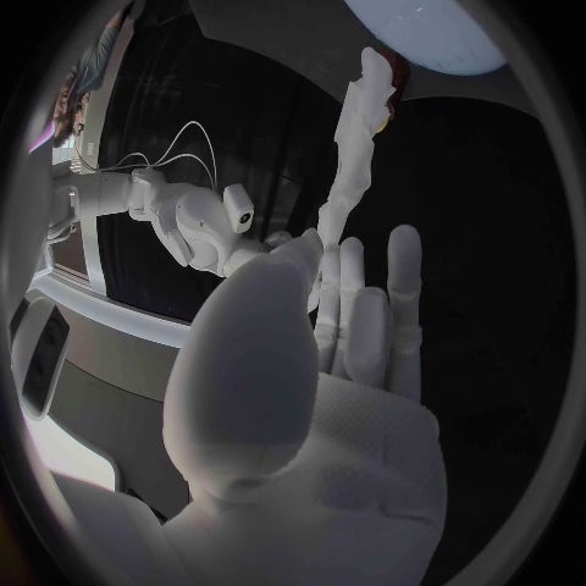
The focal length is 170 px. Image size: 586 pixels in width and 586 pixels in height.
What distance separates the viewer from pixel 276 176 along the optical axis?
3.225ft

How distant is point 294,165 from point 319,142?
0.21 metres

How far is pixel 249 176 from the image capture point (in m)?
0.94

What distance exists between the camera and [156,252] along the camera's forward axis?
97.6 centimetres

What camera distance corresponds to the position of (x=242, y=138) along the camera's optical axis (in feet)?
2.65

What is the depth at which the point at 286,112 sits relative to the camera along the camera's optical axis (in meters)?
0.77

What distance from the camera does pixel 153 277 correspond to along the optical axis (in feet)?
3.47

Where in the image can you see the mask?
[350, 160]

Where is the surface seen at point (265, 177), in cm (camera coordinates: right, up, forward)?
(-19.3, 61.3, 97.2)

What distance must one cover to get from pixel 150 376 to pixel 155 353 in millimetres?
171

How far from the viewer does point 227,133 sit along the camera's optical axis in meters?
0.77

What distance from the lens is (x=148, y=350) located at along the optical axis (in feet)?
3.33

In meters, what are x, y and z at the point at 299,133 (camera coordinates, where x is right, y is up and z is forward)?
(0.028, 0.810, 0.857)
